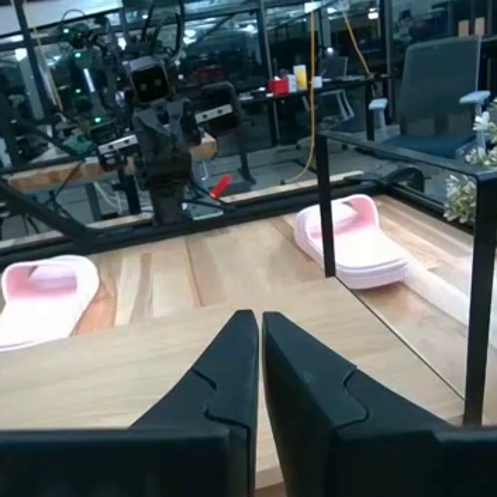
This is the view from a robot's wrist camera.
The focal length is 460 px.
How far is it, along the gripper's heading, from the fingertips to the pink slide at (x=370, y=258) (centimeters)?
36.0 cm in the pointing direction.
You're trying to reach the pink slide at (x=370, y=258). Move left or right?
Should be right.
